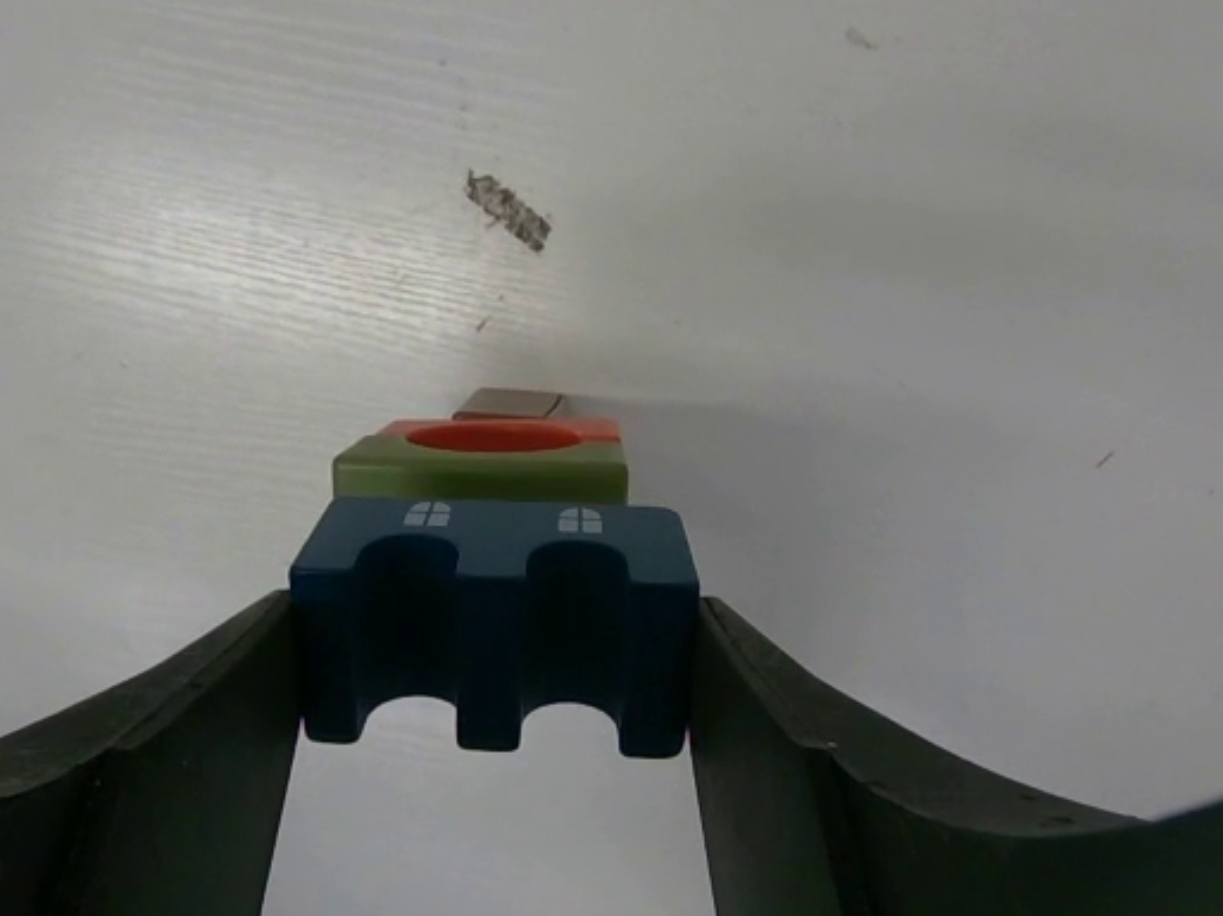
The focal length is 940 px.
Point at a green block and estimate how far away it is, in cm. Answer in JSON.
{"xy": [384, 465], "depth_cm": 18.9}
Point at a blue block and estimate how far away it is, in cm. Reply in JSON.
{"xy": [500, 610], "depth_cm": 13.5}
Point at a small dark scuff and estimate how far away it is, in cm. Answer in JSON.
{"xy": [496, 198], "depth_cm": 28.9}
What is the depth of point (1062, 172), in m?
0.279
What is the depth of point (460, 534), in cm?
14.6
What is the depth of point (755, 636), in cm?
12.0
